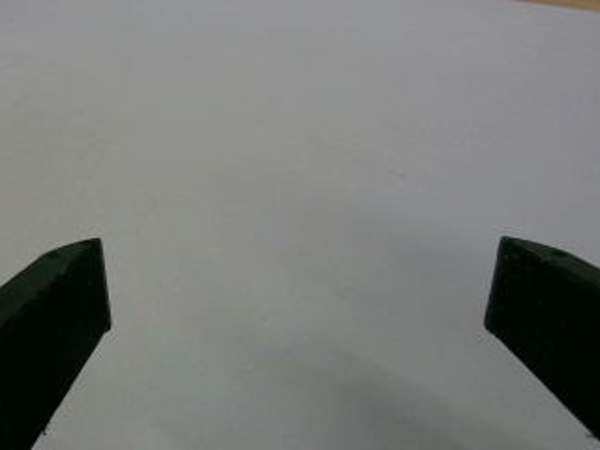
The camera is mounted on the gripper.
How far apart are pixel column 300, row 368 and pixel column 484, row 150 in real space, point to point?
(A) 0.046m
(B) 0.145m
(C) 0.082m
B

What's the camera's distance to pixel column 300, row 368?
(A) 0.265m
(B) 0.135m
B

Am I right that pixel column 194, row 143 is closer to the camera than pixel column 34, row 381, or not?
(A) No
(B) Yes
A

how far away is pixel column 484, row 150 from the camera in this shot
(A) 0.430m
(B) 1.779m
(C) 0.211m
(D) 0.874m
C

